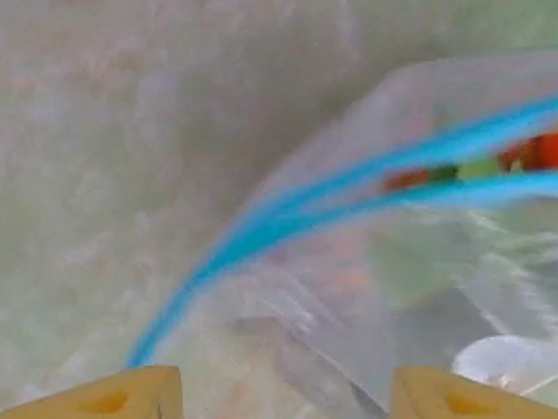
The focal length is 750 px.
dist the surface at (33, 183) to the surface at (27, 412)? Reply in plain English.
They're about 340 millimeters apart.
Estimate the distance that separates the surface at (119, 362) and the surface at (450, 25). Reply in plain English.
That's roughly 264 millimeters.
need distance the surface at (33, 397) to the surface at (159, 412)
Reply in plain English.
About 324 millimeters apart.
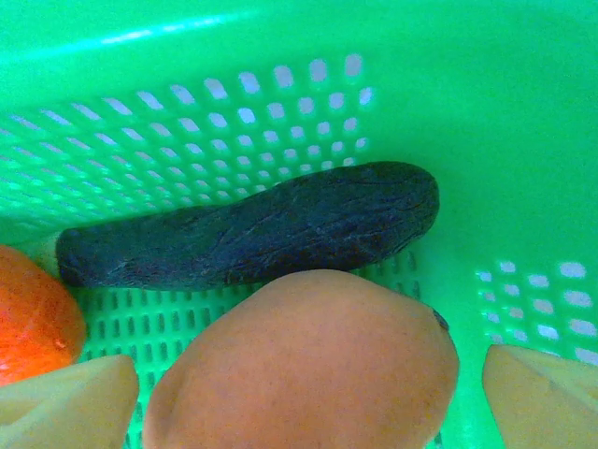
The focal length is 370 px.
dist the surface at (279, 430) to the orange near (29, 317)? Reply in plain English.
They're about 94 millimeters apart.
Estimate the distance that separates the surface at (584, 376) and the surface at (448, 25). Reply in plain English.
That's roughly 73 millimeters.
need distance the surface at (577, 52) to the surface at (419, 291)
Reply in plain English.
About 98 millimeters apart.
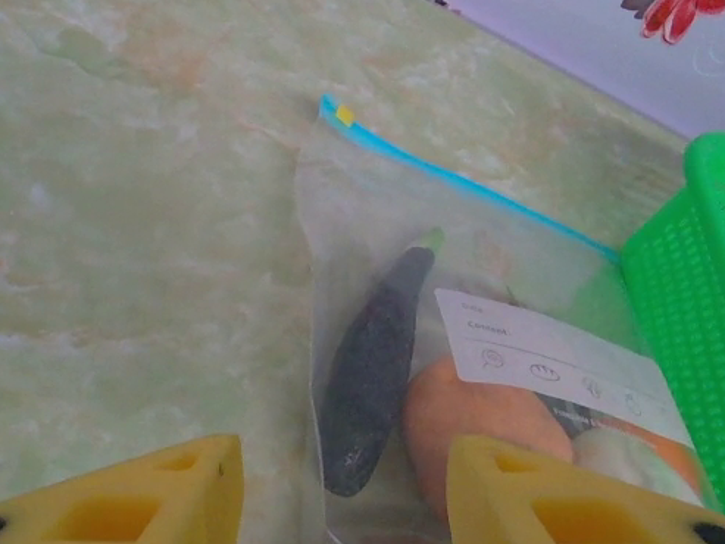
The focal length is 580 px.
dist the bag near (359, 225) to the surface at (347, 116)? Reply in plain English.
They're about 84 millimeters apart.
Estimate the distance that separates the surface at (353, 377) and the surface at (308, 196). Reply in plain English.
That's roughly 115 millimeters.
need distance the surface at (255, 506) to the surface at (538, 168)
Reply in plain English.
About 329 millimeters apart.
